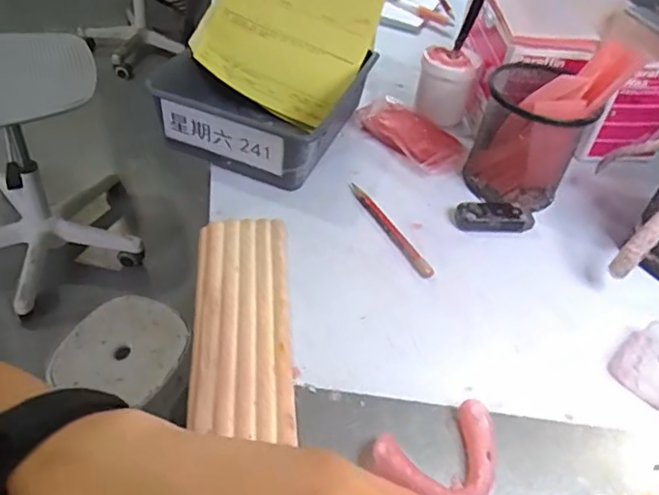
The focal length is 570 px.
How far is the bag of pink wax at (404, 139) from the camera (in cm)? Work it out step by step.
Opposite edges: (364, 106), (456, 165)
Real size across the view ≈ 10.3 cm
Size in the image = √((456 - 364)² + (165 - 106)²) = 109 px
Distance from the camera = focal length × real size / size in the image = 570 × 10.3 / 109 = 53.9 cm
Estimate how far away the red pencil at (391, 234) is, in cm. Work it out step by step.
Opposite edges: (351, 183), (430, 277)
Real size across the view ≈ 9.7 cm
Size in the image = √((430 - 351)² + (277 - 183)²) = 123 px
Distance from the camera = focal length × real size / size in the image = 570 × 9.7 / 123 = 45.0 cm
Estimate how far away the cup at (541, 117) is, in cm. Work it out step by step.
Opposite edges: (608, 42), (502, 203)
Real size across the view ≈ 16.0 cm
Size in the image = √((608 - 502)² + (203 - 42)²) = 193 px
Distance from the camera = focal length × real size / size in the image = 570 × 16.0 / 193 = 47.3 cm
